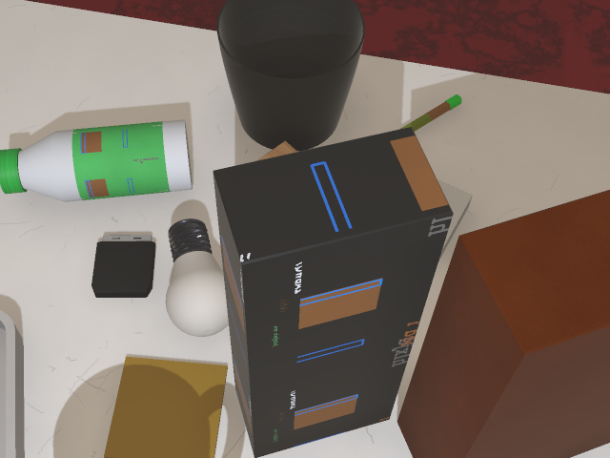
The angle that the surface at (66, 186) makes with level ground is 73°.
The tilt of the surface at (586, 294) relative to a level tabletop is 0°.
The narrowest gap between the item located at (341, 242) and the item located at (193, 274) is 0.03 m.
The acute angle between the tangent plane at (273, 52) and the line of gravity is 9°.
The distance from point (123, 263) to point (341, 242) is 0.27 m.
